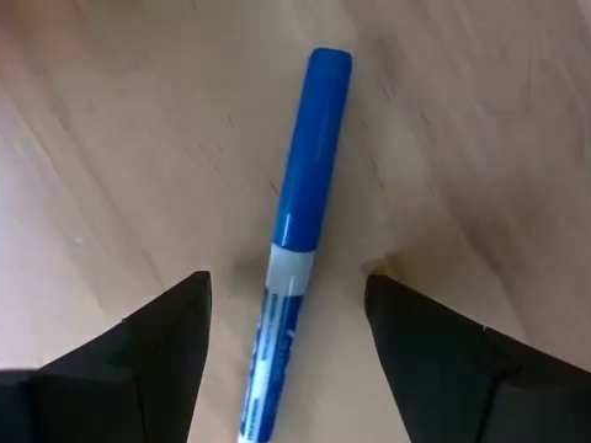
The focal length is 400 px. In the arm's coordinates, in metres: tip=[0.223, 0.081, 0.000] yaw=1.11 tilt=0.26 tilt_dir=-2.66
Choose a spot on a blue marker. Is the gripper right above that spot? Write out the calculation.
Blue marker: pixel (299, 222)
Going straight down, the gripper lands at: (299, 295)
Offset right in the picture ≈ 0.001 m
Offset up in the picture ≈ 0.021 m
Picture right, in the arm's axes = (cos(yaw), sin(yaw)) = (cos(1.11), sin(1.11)) = (0.445, 0.896)
Picture up, in the arm's axes = (-sin(yaw), cos(yaw)) = (-0.896, 0.445)
Move = offset right · picture right + offset up · picture up = 0.001 · (0.445, 0.896) + 0.021 · (-0.896, 0.445) = (-0.018, 0.010) m
Goal = tip + move = (0.223, 0.081) + (-0.018, 0.010) = (0.205, 0.091) m
Length of the move = √((-0.018)² + 0.010²) = 0.021 m
Lined up (within 0.02 m)? 0.021 ≥ 0.02, so no
